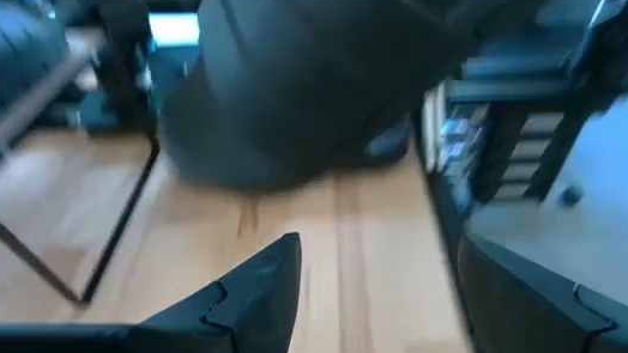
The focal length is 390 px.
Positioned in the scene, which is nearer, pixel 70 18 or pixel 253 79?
pixel 253 79

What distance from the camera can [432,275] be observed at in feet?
1.080

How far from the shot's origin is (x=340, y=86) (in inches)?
5.66

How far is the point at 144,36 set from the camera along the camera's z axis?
1.482ft

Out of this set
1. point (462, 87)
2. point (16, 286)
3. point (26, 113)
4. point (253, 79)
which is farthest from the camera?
point (462, 87)

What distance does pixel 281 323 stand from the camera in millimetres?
86

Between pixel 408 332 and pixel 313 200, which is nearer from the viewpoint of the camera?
pixel 408 332

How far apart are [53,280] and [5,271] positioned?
0.099 metres

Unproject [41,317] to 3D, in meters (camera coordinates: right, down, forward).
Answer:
(-0.226, 0.118, 0.330)

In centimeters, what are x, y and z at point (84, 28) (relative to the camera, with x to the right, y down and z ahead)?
(-22.4, -14.5, 39.3)

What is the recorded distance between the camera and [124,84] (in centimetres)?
47.3

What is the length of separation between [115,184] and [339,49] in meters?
0.384

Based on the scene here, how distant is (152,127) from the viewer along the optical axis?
0.503 metres

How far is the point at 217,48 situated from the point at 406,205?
0.272 meters

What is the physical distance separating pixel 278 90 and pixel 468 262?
3.90 inches

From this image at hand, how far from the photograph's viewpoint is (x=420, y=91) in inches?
5.65

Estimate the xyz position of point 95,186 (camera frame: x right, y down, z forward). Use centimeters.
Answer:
(-24.1, 1.1, 44.1)

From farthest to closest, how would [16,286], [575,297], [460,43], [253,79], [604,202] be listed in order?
[604,202] > [16,286] > [253,79] > [460,43] > [575,297]

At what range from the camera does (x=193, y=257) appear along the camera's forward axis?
1.190 ft

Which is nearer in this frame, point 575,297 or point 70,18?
point 575,297

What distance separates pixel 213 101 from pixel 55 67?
0.702 ft

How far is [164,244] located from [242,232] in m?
0.073

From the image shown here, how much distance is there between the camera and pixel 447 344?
0.936 feet
